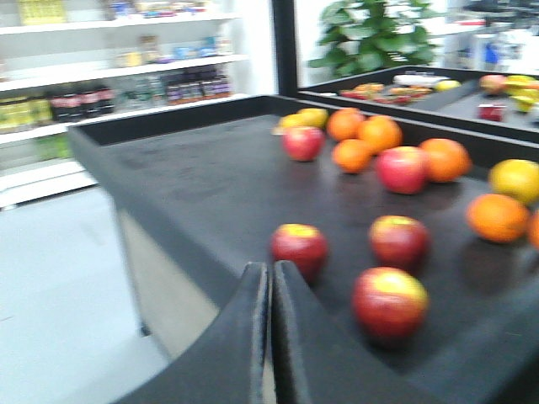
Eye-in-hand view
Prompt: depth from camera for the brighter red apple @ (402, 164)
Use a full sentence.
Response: From the viewpoint of this photo, the brighter red apple @ (402, 164) is 79.6 centimetres away.

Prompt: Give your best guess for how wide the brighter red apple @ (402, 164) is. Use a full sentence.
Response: The width across the brighter red apple @ (402, 164) works out to 9.6 centimetres.

